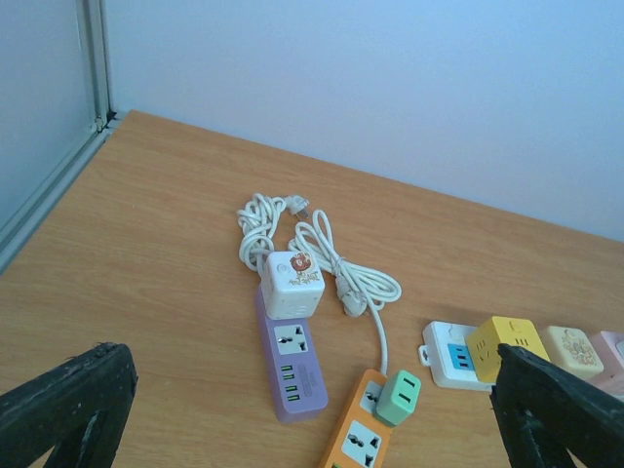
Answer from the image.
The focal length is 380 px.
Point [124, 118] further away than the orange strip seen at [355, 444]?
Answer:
Yes.
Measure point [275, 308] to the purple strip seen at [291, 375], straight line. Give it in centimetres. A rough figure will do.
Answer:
7 cm or so.
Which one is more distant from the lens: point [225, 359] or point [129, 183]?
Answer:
It's point [129, 183].
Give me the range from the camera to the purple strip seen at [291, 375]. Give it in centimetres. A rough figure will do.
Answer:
40 cm, roughly.
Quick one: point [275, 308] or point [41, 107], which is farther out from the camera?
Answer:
That's point [41, 107].
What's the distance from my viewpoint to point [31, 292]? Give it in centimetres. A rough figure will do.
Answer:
41 cm.
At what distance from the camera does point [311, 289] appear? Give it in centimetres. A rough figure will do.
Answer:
About 40 cm from the camera.
